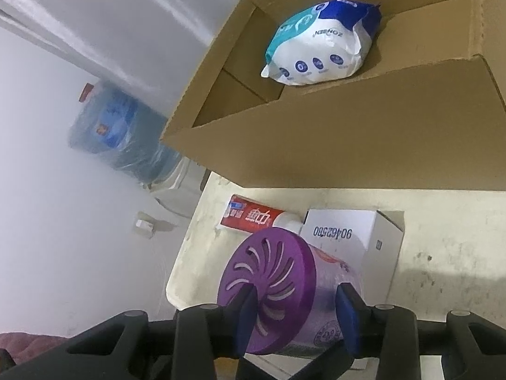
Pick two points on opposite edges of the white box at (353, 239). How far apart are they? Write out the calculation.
Real span: about 6.5 cm
Edge pixels: (315, 208), (394, 272)
Span in the image = sqrt((394 - 315)^2 + (272 - 208)^2) = 102 px
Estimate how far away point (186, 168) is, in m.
1.121
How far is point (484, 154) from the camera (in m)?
0.147
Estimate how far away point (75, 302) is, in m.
1.028
